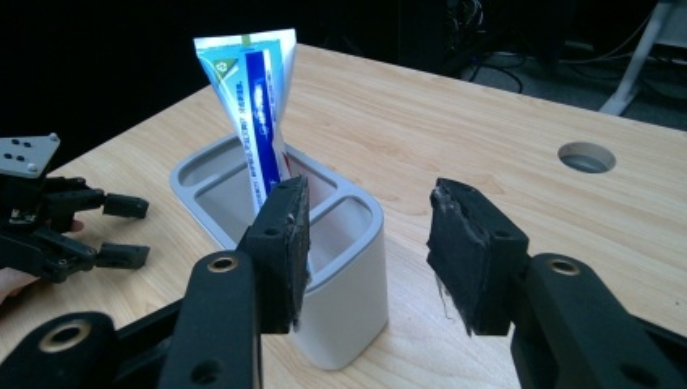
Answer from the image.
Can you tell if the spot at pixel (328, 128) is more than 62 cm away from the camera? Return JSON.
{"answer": false}
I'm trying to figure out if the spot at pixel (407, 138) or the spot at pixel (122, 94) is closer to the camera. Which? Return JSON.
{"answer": "spot at pixel (407, 138)"}
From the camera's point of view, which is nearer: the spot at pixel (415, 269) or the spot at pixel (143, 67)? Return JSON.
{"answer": "spot at pixel (415, 269)"}
